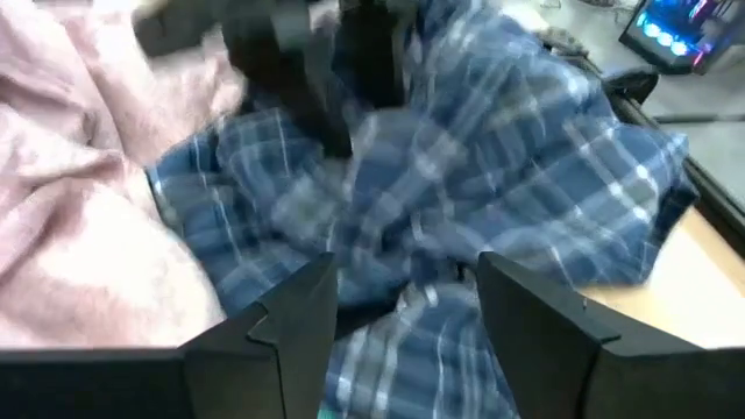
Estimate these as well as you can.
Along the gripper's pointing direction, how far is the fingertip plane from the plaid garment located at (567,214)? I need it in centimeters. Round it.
8 centimeters.
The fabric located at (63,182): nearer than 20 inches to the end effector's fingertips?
Yes.
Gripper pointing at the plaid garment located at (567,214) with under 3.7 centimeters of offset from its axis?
No.
